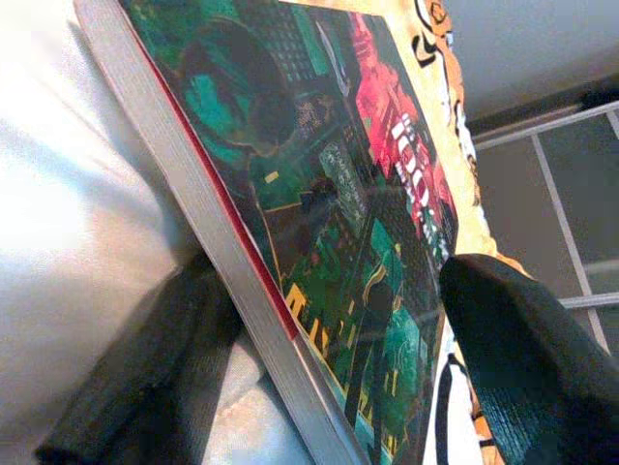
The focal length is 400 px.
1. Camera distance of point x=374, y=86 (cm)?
about 17.7 centimetres
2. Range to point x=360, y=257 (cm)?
about 11.5 centimetres
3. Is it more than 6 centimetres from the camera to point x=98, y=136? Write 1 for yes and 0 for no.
1
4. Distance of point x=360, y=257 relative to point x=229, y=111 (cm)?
about 5.6 centimetres
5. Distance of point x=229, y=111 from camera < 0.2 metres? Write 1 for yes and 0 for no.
1
